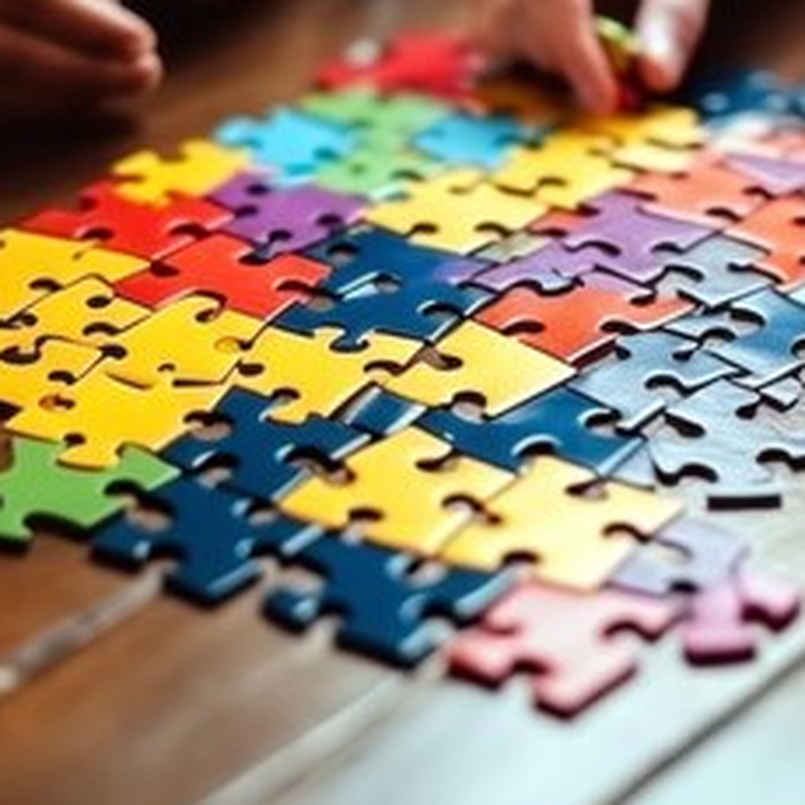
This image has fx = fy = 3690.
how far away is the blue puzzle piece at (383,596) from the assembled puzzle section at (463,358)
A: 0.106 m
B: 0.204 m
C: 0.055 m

A

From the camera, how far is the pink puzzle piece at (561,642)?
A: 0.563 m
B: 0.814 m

B

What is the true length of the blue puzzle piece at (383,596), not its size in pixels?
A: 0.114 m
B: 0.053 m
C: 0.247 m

B

